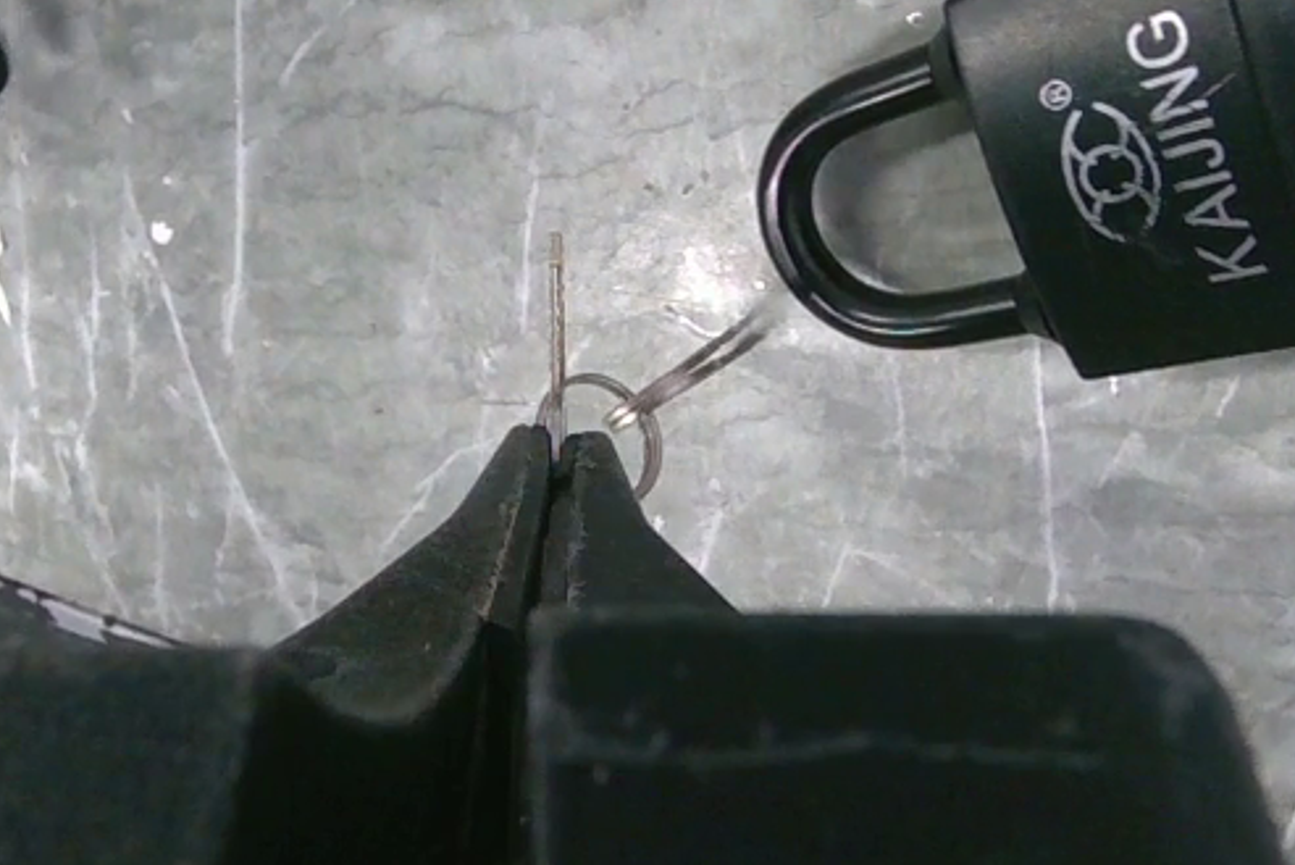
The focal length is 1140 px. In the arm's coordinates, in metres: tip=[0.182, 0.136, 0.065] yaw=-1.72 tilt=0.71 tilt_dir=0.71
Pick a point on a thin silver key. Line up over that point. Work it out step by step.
Thin silver key: at (558, 314)
Going straight down, the gripper lands at: (760, 299)
Offset right in the picture ≈ -0.040 m
Offset up in the picture ≈ -0.013 m
Picture right, in the arm's axes = (cos(yaw), sin(yaw)) = (cos(-1.72), sin(-1.72)) = (-0.149, -0.989)
Picture up, in the arm's axes = (-sin(yaw), cos(yaw)) = (0.989, -0.149)
Move = offset right × picture right + offset up × picture up = -0.040 × (-0.149, -0.989) + (-0.013) × (0.989, -0.149) = (-0.007, 0.041) m
Target = tip + move = (0.182, 0.136) + (-0.007, 0.041) = (0.175, 0.177) m
Length of the move = √((-0.007)² + 0.041²) = 0.042 m
Already lined up (within 0.02 m)? 0.042 ≥ 0.02, so no
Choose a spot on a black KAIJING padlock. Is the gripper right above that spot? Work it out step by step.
Black KAIJING padlock: at (1222, 103)
Going straight down, the gripper lands at: (760, 299)
Offset right in the picture ≈ 0.065 m
Offset up in the picture ≈ 0.048 m
Picture right, in the arm's axes = (cos(yaw), sin(yaw)) = (cos(-1.72), sin(-1.72)) = (-0.149, -0.989)
Picture up, in the arm's axes = (-sin(yaw), cos(yaw)) = (0.989, -0.149)
Move = offset right × picture right + offset up × picture up = 0.065 × (-0.149, -0.989) + 0.048 × (0.989, -0.149) = (0.038, -0.071) m
Target = tip + move = (0.182, 0.136) + (0.038, -0.071) = (0.220, 0.065) m
Length of the move = √(0.038² + (-0.071)²) = 0.081 m
Lined up (within 0.02 m)? 0.081 ≥ 0.02, so no
